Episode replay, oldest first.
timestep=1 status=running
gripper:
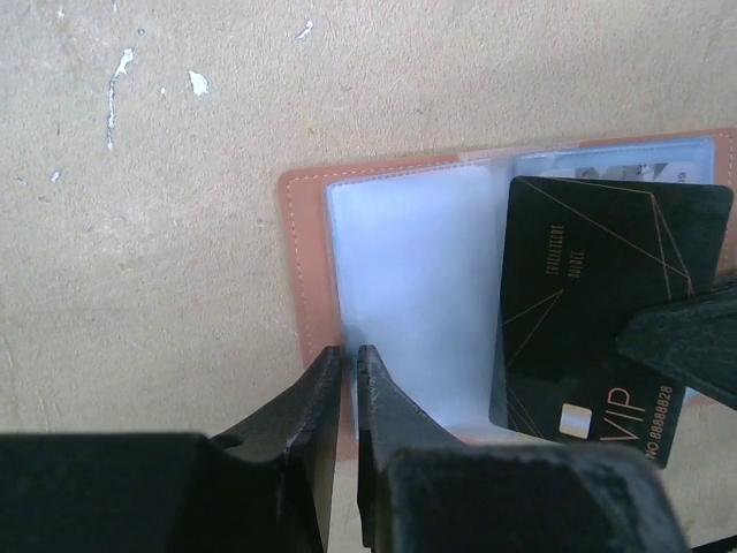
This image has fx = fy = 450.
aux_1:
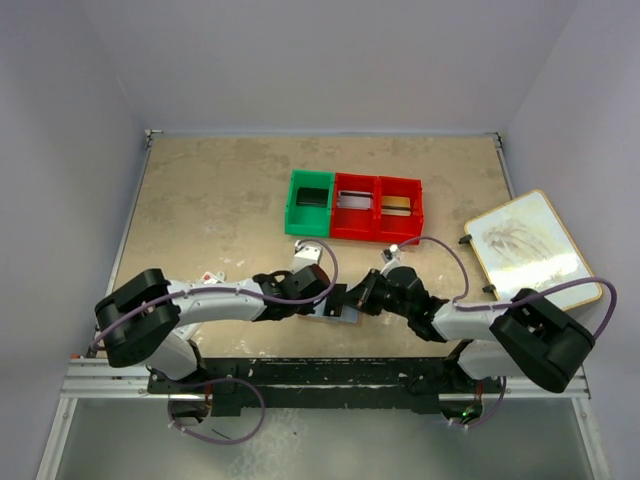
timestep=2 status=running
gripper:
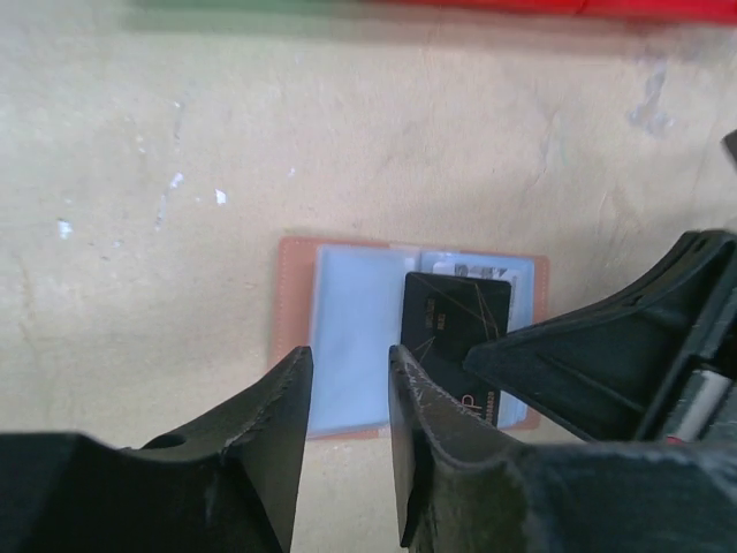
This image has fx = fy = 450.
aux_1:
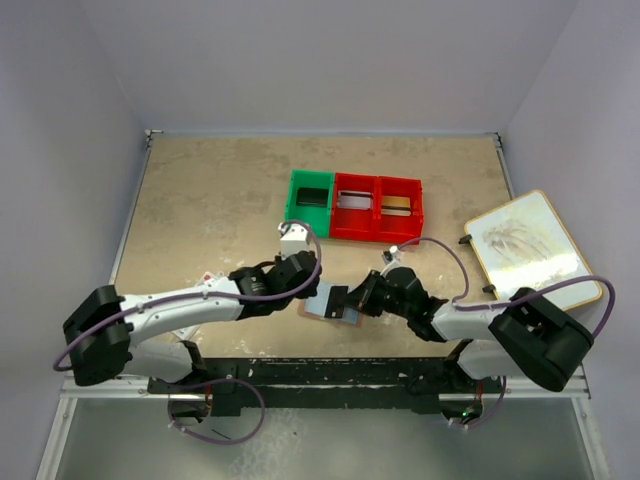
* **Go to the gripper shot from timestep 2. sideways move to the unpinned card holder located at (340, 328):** left: 0.9 cm
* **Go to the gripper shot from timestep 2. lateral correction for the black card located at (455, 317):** right
